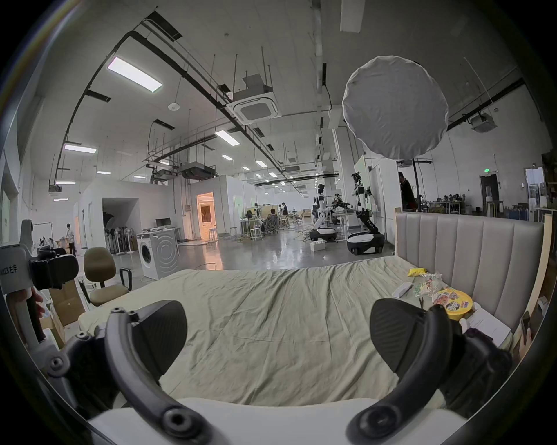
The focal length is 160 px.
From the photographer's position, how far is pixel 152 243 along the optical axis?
2.187 meters

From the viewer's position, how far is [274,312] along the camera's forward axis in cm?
67.2

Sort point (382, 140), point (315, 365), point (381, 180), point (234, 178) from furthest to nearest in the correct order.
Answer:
point (234, 178), point (381, 180), point (382, 140), point (315, 365)

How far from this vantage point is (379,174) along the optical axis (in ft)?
10.302

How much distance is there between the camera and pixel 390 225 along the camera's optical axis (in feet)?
9.450

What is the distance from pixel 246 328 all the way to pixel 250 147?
8.311 metres

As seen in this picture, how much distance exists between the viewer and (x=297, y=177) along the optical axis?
8.129 m

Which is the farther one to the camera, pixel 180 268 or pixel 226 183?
pixel 226 183

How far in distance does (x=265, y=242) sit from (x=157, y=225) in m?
5.302

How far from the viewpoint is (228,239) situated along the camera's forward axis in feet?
23.076

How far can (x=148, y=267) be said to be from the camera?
2280mm

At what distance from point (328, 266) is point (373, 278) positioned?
0.391 meters

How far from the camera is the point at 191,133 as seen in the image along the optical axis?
20.384ft

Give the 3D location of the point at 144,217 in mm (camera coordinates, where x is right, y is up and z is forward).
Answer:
(-6016, 233, 5762)

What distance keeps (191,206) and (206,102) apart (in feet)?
17.074

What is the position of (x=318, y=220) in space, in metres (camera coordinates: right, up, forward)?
(1.055, 0.069, 4.259)

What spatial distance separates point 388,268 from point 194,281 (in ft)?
4.561

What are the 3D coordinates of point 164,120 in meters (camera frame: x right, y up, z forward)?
(-4.617, 4.158, 4.753)

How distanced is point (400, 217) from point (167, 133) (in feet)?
28.334

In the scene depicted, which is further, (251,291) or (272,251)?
(272,251)

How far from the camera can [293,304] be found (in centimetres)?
72.8

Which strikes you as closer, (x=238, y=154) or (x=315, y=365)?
(x=315, y=365)

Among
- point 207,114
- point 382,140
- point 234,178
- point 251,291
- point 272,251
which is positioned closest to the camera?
point 251,291
